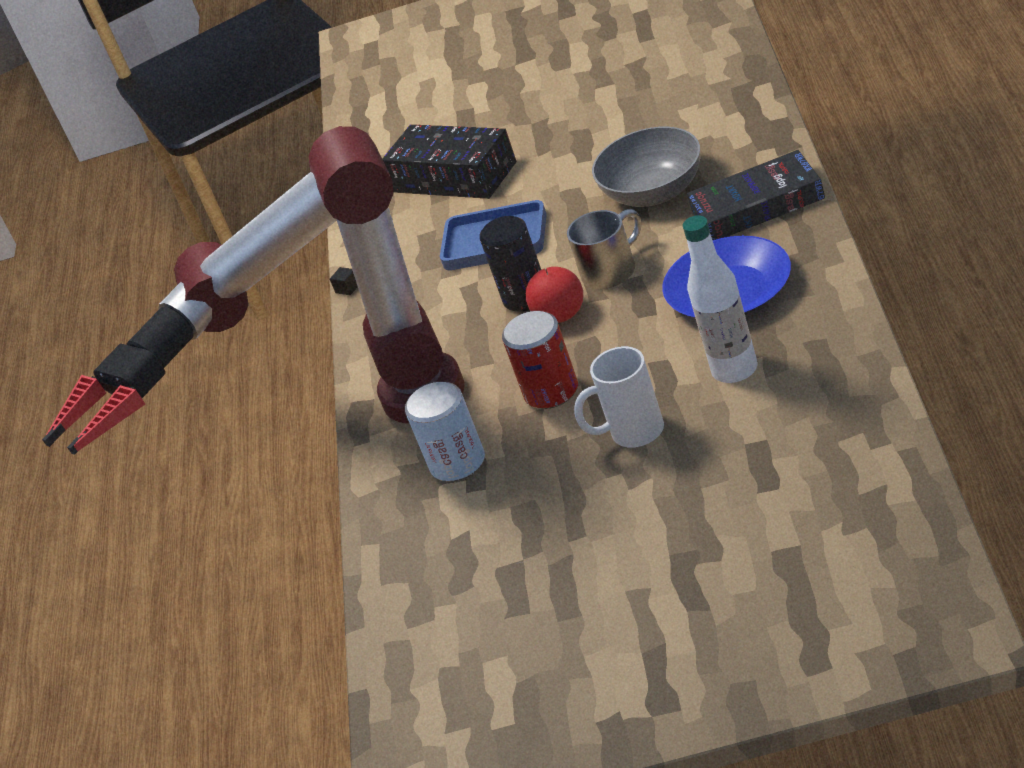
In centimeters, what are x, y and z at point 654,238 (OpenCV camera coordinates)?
(20.0, -20.4, 275.7)

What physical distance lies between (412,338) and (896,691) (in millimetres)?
806

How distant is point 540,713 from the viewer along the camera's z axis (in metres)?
2.15

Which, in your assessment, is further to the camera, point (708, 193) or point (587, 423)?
point (708, 193)

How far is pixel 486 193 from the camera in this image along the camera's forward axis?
2.94m

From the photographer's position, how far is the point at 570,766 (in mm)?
2082

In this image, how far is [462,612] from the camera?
2302 mm

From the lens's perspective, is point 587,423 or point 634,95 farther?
point 634,95

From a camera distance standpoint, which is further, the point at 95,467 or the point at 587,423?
the point at 95,467

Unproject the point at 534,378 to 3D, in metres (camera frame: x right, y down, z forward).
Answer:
(0.029, -0.007, 2.503)

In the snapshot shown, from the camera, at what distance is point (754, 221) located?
8.886 feet

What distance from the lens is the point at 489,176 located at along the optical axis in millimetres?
2943

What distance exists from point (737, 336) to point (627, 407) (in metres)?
0.17

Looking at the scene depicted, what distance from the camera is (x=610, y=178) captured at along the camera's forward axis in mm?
2861

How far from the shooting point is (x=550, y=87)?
314.7cm

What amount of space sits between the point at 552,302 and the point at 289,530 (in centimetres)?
119.3

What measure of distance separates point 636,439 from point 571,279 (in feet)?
1.00
